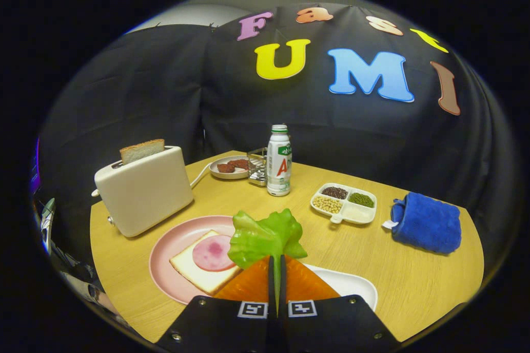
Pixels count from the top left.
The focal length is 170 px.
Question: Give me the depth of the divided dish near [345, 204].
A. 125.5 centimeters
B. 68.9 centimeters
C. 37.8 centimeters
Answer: C

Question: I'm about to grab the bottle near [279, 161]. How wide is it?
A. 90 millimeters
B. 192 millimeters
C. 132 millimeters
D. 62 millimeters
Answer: D

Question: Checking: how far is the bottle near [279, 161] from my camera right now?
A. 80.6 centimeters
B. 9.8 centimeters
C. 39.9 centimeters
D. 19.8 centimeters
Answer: C

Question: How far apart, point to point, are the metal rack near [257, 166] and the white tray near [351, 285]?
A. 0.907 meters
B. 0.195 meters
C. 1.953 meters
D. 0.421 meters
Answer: D

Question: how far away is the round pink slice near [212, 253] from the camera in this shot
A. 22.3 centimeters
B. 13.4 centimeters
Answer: A

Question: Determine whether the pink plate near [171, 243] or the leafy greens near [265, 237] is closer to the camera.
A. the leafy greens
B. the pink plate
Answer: A

